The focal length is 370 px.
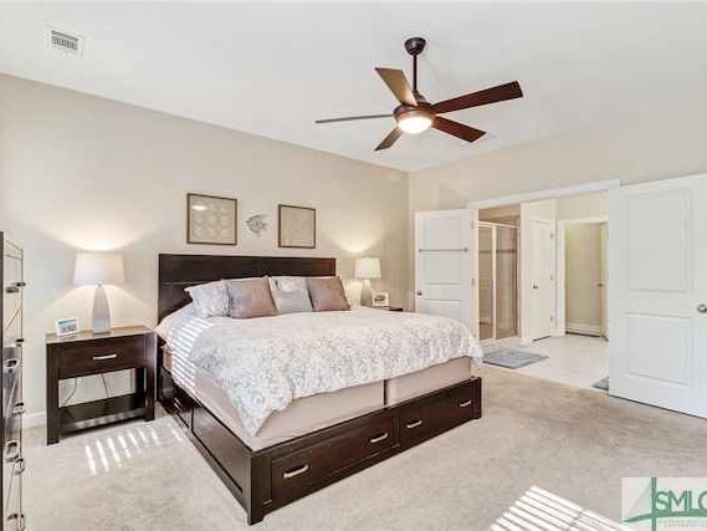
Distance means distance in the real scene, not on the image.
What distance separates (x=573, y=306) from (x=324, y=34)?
7051mm

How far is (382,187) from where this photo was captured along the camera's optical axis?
18.4 ft

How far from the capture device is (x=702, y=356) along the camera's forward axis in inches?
126

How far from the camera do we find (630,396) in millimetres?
3605

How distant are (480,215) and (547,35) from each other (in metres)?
3.88

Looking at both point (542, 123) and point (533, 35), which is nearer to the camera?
point (533, 35)

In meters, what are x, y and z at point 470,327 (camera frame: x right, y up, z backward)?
(1.55, -0.82, -4.94)

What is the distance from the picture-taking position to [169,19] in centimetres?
231

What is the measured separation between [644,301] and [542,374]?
1424 millimetres

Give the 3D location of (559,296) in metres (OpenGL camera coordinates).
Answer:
(3.80, -0.57, -6.89)

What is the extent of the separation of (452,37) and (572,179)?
2.45 metres

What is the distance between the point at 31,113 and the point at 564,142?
5115 millimetres

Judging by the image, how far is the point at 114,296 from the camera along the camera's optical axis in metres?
3.41

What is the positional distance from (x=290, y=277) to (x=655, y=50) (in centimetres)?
348

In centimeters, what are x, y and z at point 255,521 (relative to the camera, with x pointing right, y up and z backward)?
(-50, -130, -188)

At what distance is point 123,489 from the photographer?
7.10 feet

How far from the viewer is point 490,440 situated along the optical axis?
2.75 meters

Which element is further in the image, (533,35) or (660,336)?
(660,336)

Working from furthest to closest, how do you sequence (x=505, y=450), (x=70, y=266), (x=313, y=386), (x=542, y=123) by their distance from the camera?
1. (x=542, y=123)
2. (x=70, y=266)
3. (x=505, y=450)
4. (x=313, y=386)

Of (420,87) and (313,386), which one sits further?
(420,87)

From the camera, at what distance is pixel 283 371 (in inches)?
80.3

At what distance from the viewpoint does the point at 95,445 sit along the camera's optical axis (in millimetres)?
2693

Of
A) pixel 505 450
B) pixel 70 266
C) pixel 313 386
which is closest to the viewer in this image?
pixel 313 386
